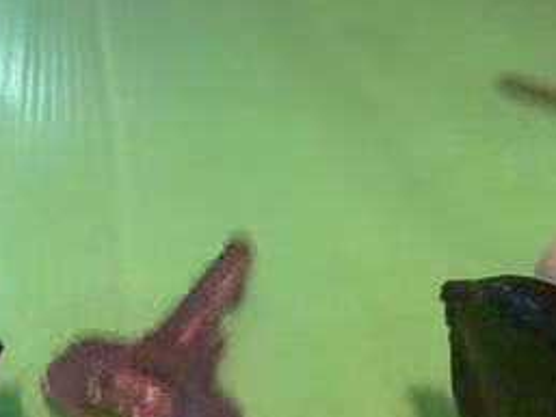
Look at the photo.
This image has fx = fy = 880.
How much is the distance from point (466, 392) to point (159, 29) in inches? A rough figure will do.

7

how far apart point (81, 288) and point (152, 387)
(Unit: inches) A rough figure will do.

1

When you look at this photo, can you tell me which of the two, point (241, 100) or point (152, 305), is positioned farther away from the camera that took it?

point (241, 100)

